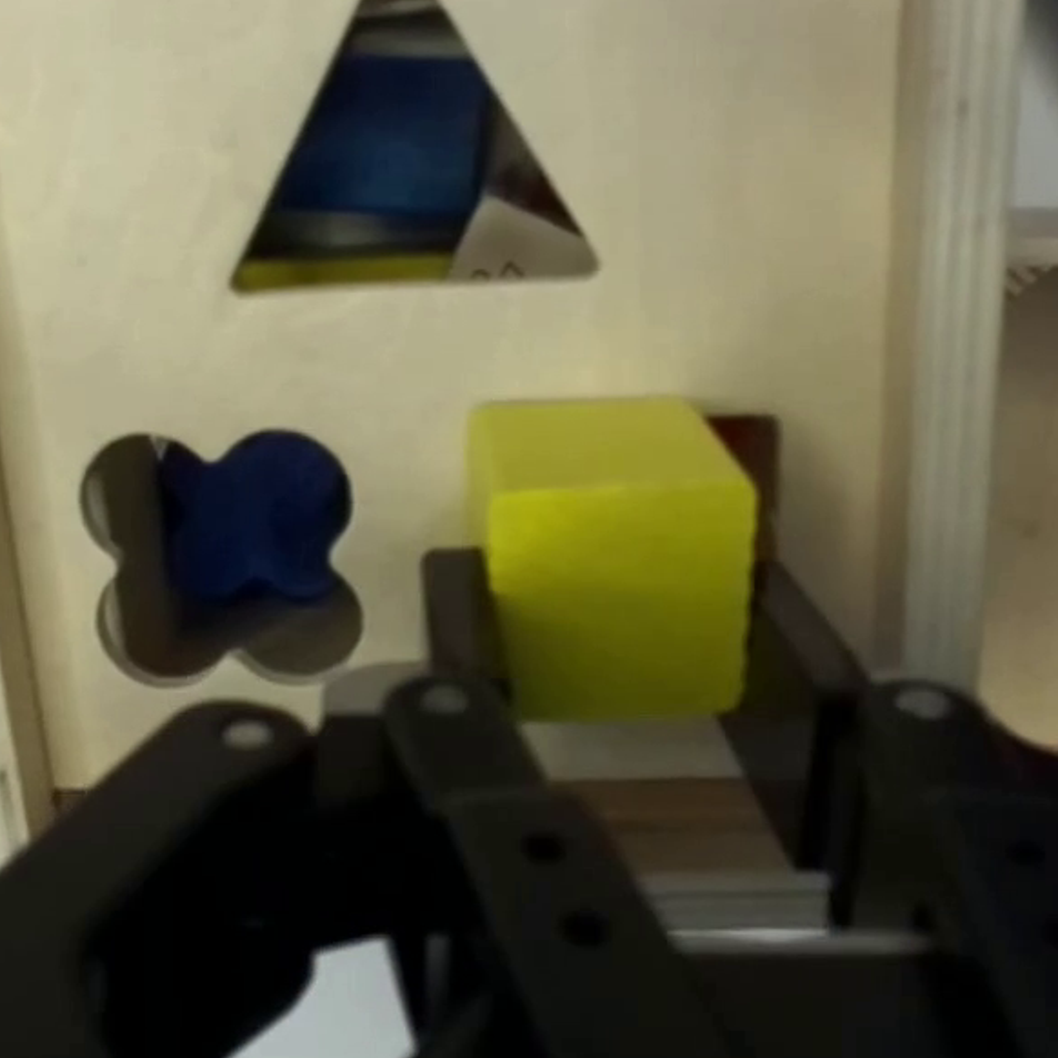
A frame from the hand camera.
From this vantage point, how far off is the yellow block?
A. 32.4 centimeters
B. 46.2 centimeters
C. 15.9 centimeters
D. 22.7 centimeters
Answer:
C. 15.9 centimeters
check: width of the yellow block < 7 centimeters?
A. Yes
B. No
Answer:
A. Yes
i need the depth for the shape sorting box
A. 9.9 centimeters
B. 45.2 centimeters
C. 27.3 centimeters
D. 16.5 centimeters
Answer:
D. 16.5 centimeters
